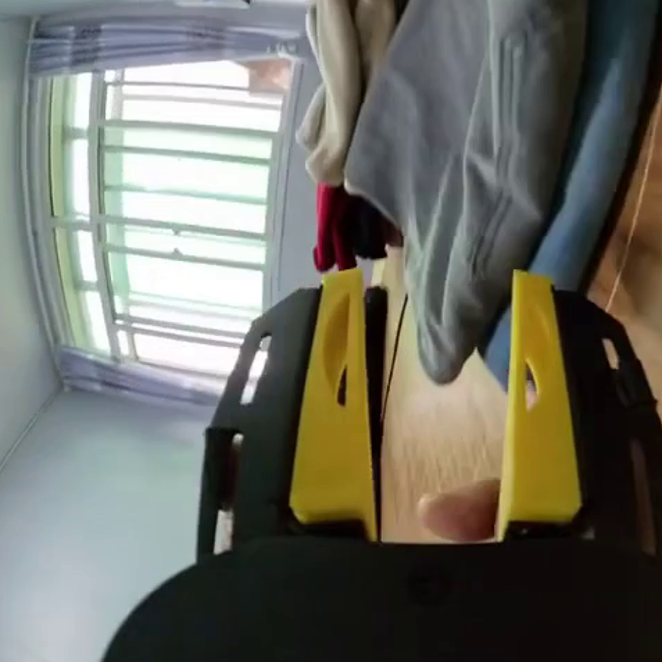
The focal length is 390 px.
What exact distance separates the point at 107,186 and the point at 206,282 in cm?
102.5

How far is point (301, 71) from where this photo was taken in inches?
77.60

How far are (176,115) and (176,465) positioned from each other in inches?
93.49

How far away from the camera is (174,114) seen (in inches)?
90.20

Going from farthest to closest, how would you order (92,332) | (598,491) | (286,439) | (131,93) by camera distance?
(92,332)
(131,93)
(286,439)
(598,491)

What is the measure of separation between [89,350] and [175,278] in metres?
1.079

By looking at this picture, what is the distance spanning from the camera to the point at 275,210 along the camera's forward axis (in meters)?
2.499

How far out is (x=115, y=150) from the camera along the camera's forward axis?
2404mm

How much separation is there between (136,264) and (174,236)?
1.332ft

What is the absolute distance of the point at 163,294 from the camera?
2.940 metres

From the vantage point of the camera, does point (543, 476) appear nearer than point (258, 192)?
Yes

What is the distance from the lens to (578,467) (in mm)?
59

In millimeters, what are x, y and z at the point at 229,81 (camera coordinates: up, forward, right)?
(1531, 2150, -729)

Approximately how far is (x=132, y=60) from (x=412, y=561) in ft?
9.220

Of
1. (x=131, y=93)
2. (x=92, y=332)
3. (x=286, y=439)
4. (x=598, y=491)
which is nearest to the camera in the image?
(x=598, y=491)

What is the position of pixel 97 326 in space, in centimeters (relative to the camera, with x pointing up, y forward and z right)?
(-0.6, 300.4, -194.9)

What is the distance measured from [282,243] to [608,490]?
2648 millimetres

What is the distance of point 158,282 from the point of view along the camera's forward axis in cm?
288.8

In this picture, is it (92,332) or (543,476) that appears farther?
(92,332)

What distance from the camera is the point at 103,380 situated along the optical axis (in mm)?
3015

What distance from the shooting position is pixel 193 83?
2.176 meters

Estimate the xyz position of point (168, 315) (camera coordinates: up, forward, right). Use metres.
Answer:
(0.099, 3.016, -1.297)
